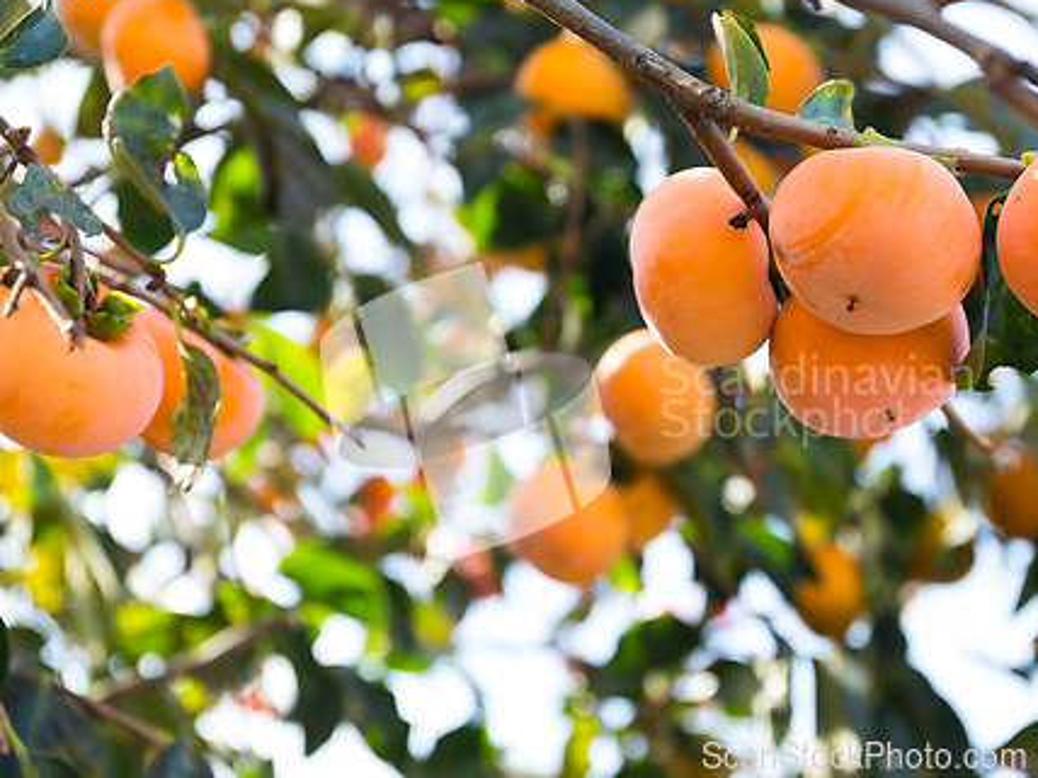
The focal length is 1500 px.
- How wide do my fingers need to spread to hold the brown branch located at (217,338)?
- ~0.5 cm
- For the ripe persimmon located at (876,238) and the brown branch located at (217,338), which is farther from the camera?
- the brown branch
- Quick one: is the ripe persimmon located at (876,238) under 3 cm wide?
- no
